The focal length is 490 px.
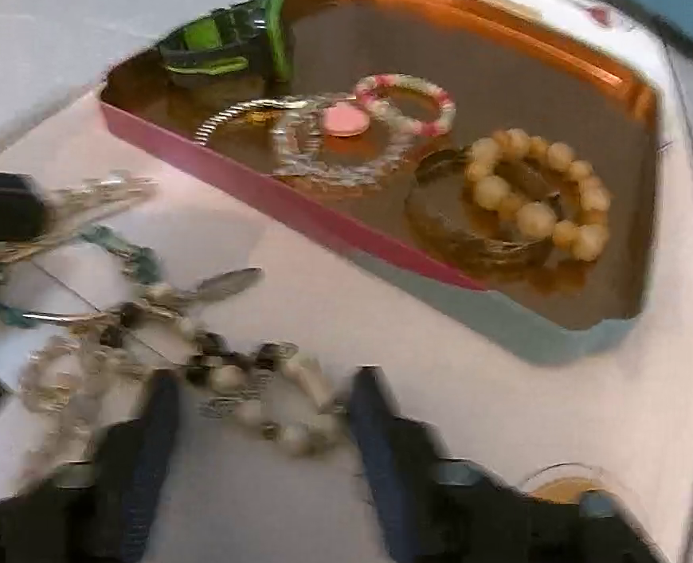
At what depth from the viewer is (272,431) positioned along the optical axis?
0.12 metres

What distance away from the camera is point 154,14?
0.29 m

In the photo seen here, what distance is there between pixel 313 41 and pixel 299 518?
10.24 inches

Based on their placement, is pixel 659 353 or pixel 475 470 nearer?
pixel 475 470

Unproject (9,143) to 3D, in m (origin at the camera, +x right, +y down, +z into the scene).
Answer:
(-0.163, -0.067, 0.193)

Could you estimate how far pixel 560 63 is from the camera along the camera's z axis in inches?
11.45

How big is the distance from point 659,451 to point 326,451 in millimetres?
106

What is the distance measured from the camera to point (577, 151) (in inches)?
8.81

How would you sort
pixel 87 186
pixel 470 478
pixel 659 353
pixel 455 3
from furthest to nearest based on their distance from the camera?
pixel 455 3 > pixel 87 186 > pixel 659 353 > pixel 470 478

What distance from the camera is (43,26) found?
0.944ft

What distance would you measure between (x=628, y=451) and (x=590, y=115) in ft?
0.65

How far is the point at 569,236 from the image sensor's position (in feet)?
0.53

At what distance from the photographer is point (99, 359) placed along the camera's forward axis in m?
0.13

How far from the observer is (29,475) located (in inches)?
4.11

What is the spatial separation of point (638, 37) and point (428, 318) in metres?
0.42

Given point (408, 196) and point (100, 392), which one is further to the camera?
point (408, 196)

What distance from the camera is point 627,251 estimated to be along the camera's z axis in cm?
17.9

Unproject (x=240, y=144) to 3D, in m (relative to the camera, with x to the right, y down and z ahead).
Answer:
(-0.043, -0.057, 0.196)

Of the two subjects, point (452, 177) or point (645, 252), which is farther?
point (452, 177)

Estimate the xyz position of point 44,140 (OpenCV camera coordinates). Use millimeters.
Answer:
(-141, -67, 193)

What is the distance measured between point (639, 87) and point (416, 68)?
0.15 m

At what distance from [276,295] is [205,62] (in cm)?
12.3

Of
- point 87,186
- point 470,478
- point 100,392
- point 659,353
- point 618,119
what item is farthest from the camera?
point 618,119
